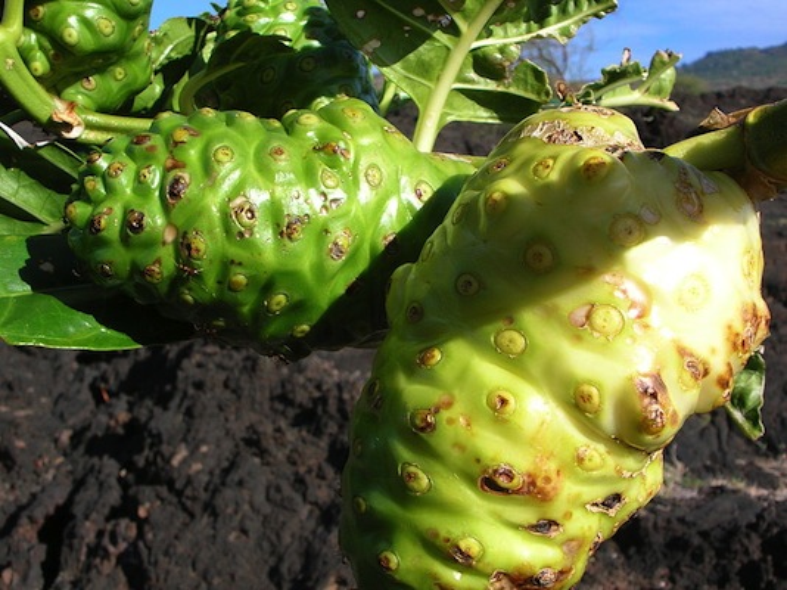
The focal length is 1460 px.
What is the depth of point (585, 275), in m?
0.264
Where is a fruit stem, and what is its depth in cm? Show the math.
Position in the image: (712, 149)
Edge pixels: (665, 152), (744, 146)
Apparent span = √((744 - 665)² + (152 - 146)²) = 79 px
Real span ≈ 1.5 cm
Distance from the camera = focal length · real span / apparent span = 1460 · 1.5 / 79 = 27.7 cm
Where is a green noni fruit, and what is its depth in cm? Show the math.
Position in the image: (548, 357)
Edge pixels: (394, 587), (677, 162)
Apparent span = √((677 - 394)² + (587 - 162)²) = 511 px
Real span ≈ 9.4 cm
Distance from the camera = focal length · real span / apparent span = 1460 · 9.4 / 511 = 26.9 cm
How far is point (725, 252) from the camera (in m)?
0.267
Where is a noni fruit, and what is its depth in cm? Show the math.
Position in the image: (261, 220)
Edge pixels: (70, 232), (444, 214)
Apparent span = √((444 - 70)² + (232 - 214)²) = 374 px
Real span ≈ 7.8 cm
Distance from the camera = focal length · real span / apparent span = 1460 · 7.8 / 374 = 30.4 cm
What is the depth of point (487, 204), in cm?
27.1
